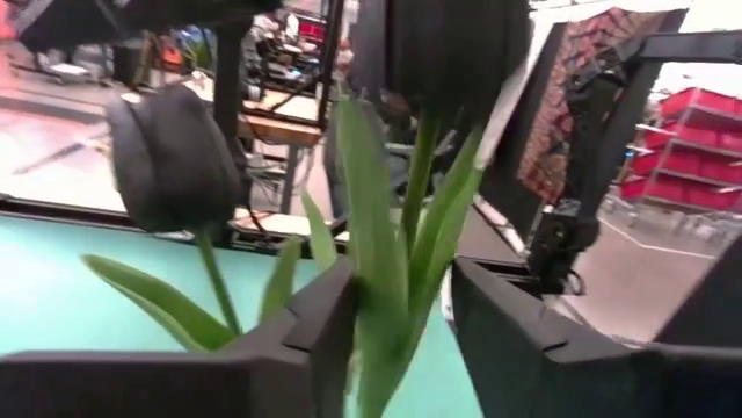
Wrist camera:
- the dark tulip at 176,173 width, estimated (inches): 1.3
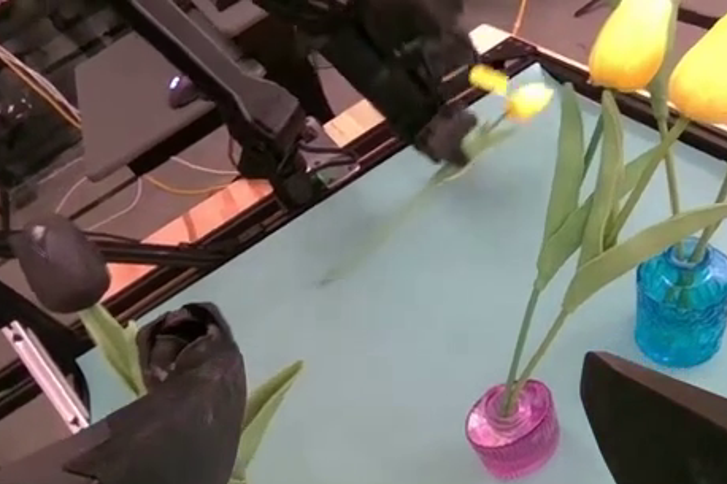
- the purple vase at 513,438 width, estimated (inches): 2.6
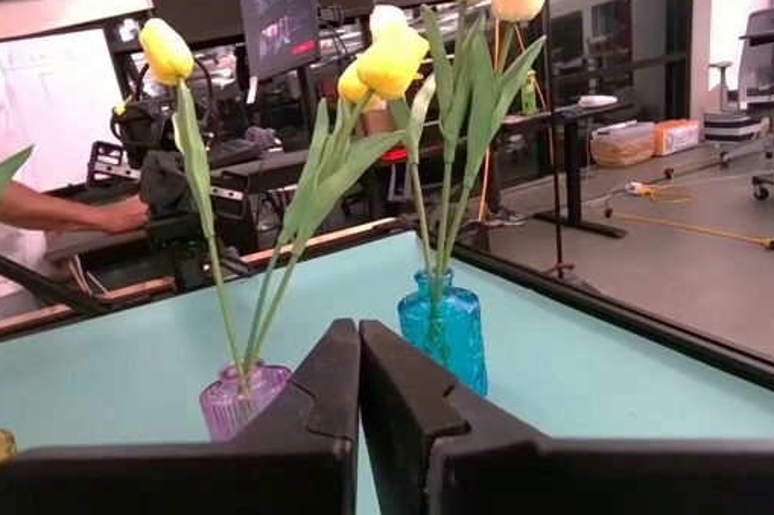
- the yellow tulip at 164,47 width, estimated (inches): 1.1
